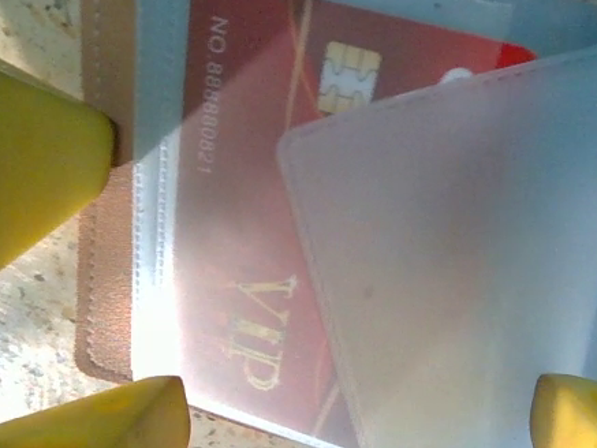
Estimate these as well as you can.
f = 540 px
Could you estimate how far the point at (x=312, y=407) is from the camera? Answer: I'd estimate 12 cm.
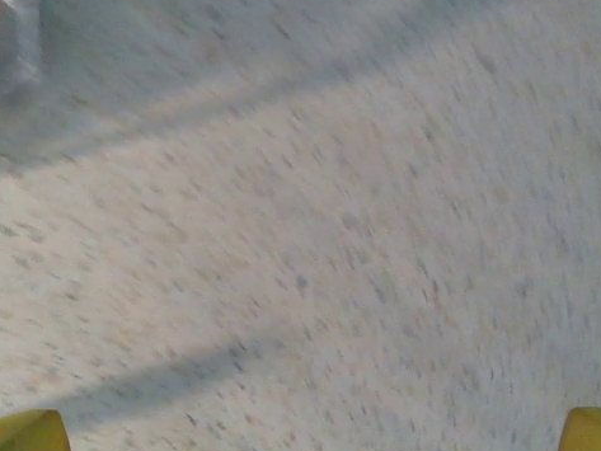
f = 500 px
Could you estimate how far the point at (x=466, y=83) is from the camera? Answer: I'd estimate 22 cm.
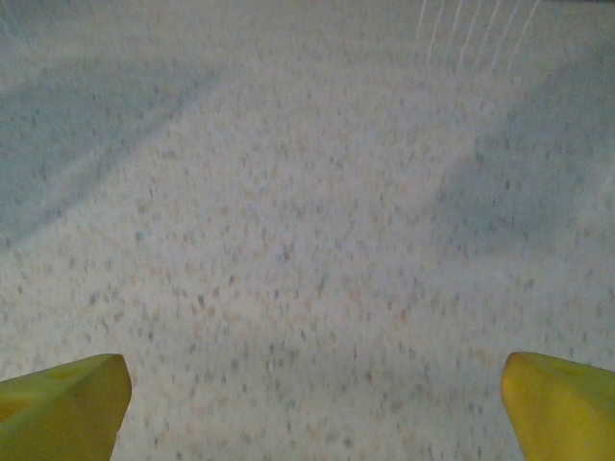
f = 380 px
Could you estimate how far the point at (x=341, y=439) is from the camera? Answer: I'd estimate 13 cm.
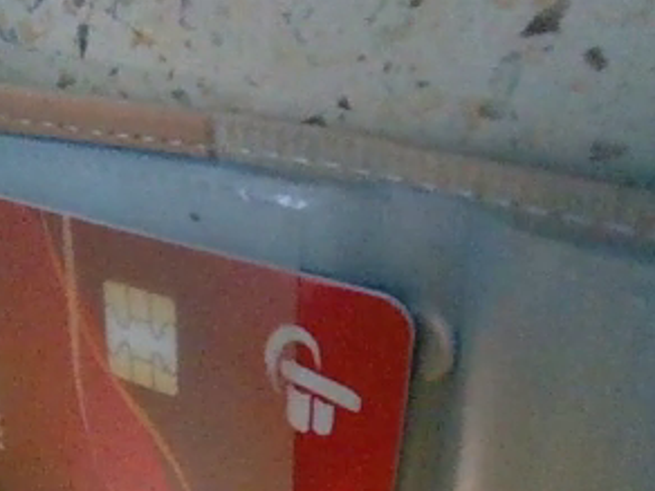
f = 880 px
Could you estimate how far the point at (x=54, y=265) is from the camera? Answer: I'd estimate 9 cm.
